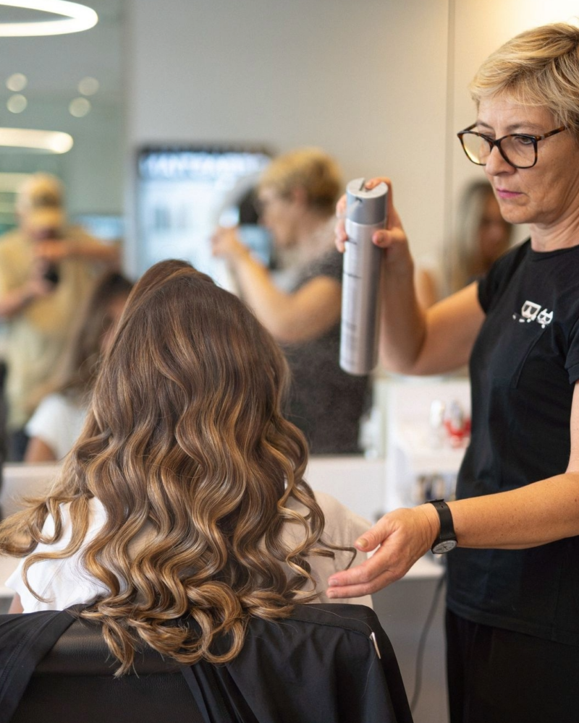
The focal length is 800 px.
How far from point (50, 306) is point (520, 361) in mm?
1288

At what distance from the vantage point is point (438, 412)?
1686 millimetres

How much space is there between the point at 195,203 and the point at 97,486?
43.4 inches

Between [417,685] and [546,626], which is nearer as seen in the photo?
[546,626]

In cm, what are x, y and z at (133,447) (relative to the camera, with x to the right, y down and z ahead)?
(-17, 9, 87)

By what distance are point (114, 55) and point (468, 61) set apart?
75cm

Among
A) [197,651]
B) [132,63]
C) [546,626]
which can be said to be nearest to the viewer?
[197,651]

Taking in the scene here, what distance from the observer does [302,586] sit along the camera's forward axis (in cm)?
90

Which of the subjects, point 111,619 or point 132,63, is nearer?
point 111,619

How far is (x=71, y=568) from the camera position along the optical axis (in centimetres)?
89

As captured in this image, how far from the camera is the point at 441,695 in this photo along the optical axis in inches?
57.9

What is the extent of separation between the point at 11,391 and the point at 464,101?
1.24 m

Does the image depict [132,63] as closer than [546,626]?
No

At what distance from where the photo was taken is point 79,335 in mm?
1940

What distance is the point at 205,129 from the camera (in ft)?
5.76

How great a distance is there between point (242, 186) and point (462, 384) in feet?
2.21

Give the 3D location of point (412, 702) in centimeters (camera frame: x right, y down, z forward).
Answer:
(22, 62, 145)

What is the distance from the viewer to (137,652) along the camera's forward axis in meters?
0.72

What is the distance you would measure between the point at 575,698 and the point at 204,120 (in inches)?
52.0

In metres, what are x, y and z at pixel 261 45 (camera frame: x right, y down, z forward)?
(-0.06, -0.68, 1.73)

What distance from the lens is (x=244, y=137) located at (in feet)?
5.82

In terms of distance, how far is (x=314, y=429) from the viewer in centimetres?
182

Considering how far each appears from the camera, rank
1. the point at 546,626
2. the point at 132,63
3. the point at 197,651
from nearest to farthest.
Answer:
the point at 197,651 → the point at 546,626 → the point at 132,63
